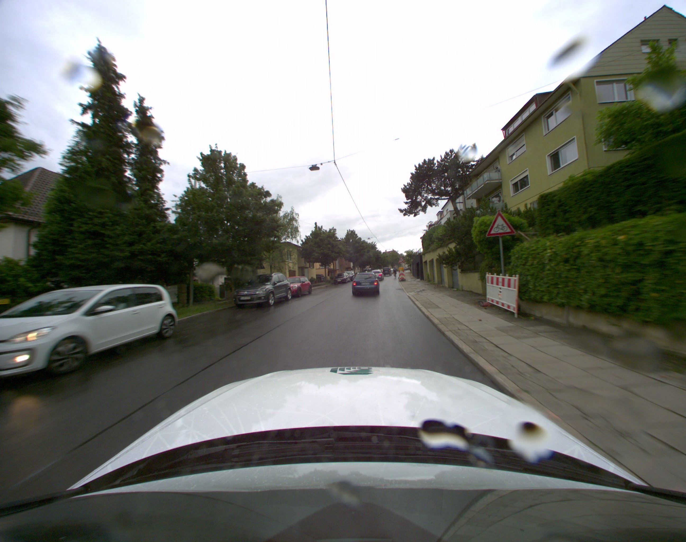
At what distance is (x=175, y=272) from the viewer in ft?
52.2

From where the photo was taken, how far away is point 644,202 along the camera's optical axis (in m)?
4.65

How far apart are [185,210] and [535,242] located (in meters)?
14.3

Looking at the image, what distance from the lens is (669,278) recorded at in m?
3.48

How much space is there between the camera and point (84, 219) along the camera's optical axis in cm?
1154

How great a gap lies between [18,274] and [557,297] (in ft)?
61.8

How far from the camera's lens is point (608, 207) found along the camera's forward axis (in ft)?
17.6

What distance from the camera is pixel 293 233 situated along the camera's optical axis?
29962 millimetres

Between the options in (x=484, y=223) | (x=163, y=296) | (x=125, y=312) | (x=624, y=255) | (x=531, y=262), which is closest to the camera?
(x=624, y=255)

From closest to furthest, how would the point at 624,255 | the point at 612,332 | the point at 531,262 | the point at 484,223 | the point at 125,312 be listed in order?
1. the point at 624,255
2. the point at 612,332
3. the point at 125,312
4. the point at 531,262
5. the point at 484,223

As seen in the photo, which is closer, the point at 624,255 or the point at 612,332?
the point at 624,255

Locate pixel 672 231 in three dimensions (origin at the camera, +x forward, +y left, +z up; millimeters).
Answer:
(3481, -4398, 511)

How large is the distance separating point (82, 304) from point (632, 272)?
9.58 meters

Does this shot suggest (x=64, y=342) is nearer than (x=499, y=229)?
Yes

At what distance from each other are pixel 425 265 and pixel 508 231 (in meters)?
21.8

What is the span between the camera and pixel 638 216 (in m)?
4.09

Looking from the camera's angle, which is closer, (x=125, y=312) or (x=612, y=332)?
(x=612, y=332)

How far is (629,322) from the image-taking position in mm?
4193

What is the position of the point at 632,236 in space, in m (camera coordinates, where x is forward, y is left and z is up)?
(3.93, -4.36, 0.50)

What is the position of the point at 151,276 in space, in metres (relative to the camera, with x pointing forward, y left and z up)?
(14.68, 11.21, -0.41)

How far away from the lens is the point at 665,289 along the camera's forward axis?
3.53 meters

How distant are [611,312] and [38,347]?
9390 mm

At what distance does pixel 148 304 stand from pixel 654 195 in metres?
10.5
